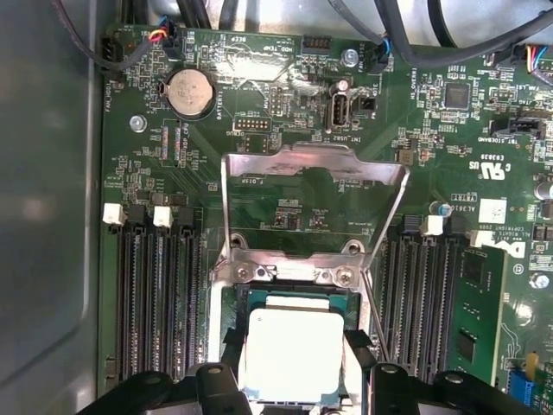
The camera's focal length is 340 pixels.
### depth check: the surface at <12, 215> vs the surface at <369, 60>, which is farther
The surface at <369, 60>.

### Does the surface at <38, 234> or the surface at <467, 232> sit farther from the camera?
The surface at <467, 232>.

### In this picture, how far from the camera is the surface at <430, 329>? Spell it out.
Six inches.

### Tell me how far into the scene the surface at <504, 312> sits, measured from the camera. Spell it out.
Seven inches.

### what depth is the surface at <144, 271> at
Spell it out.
Six inches.

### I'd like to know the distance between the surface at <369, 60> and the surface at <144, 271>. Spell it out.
Six inches.

